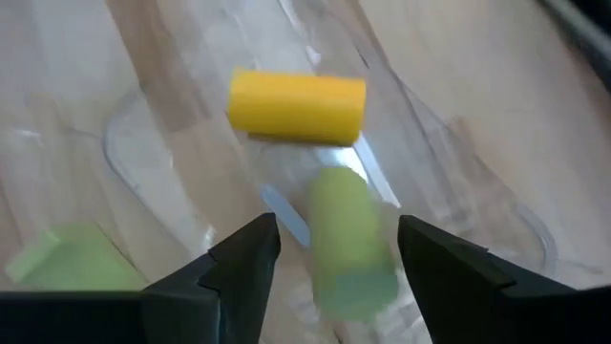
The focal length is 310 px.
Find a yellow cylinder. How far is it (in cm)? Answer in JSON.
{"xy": [297, 105], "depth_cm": 14.4}
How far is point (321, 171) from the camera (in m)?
0.174
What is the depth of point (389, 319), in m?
0.168
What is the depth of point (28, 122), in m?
0.181
